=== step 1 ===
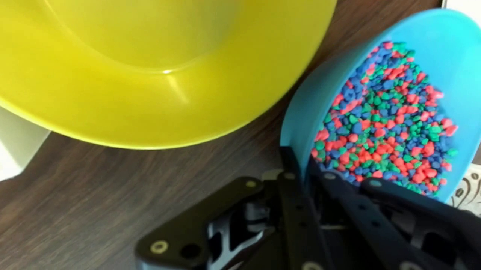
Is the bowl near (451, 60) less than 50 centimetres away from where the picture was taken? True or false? True.
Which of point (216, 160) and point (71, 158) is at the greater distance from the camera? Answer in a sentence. Point (216, 160) is more distant.
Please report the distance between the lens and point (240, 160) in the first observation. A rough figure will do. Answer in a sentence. Point (240, 160) in the first observation sits about 23 centimetres away.
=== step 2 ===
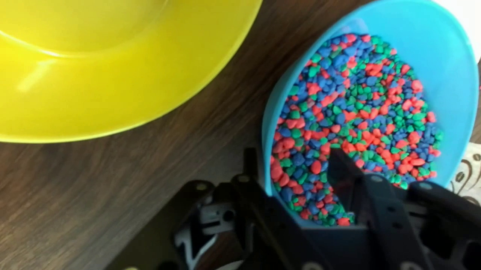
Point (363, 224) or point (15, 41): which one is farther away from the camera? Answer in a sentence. Point (15, 41) is further.
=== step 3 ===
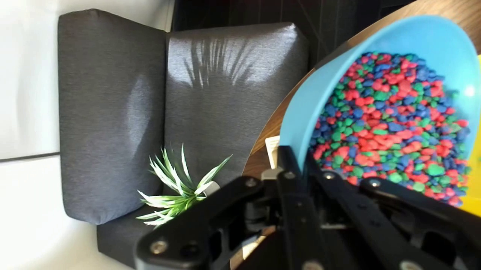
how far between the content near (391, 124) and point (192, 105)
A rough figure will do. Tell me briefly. ~109 centimetres
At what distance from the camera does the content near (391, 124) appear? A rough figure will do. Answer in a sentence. That's 21 centimetres.
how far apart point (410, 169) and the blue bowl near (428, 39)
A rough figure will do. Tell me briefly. ~9 centimetres
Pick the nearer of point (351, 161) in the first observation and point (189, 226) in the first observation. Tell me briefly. Point (189, 226) in the first observation.
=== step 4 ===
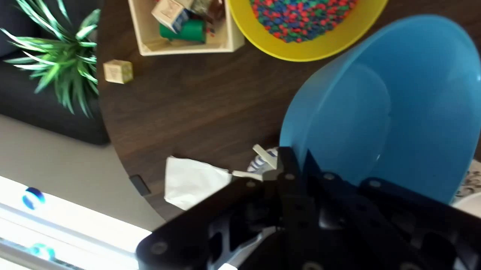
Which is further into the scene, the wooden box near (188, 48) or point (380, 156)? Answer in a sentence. The wooden box near (188, 48) lies farther out.
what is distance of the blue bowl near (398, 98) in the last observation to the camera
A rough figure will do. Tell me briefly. Roughly 22 centimetres from the viewpoint.
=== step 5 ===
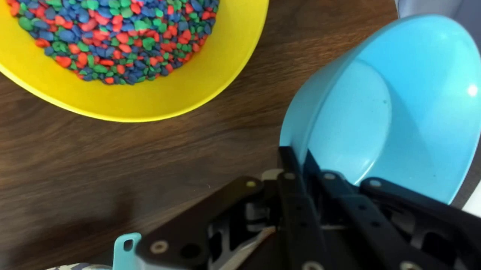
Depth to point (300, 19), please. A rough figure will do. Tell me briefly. Depth: 28 centimetres.
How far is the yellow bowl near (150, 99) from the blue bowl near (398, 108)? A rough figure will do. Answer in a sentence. It's about 19 centimetres.
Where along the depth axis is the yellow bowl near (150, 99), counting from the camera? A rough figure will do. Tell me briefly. Approximately 19 centimetres.
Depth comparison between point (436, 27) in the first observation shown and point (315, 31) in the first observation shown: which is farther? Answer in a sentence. The more distant is point (436, 27) in the first observation shown.
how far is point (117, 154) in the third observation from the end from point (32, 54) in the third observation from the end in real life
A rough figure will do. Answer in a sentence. It comes to 49 centimetres.
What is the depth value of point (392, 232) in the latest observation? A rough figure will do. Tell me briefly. About 8 centimetres from the camera.
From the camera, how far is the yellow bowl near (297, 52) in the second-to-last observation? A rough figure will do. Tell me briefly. 34 centimetres.
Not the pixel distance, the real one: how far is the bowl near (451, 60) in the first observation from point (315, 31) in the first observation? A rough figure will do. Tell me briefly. Roughly 14 centimetres in a straight line.
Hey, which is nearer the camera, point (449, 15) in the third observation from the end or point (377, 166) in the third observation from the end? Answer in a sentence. Point (377, 166) in the third observation from the end sits closer.
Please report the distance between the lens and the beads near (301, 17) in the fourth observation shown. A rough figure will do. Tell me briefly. Roughly 33 centimetres.
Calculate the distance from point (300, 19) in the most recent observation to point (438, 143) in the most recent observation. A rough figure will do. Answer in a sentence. That's roughly 17 centimetres.
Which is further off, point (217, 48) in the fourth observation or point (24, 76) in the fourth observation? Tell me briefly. Point (24, 76) in the fourth observation.
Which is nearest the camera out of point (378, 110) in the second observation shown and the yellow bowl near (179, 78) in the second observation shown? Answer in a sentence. The yellow bowl near (179, 78) in the second observation shown is closer to the camera.
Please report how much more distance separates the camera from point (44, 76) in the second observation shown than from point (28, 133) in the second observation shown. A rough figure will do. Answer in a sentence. Depth difference is 4 centimetres.
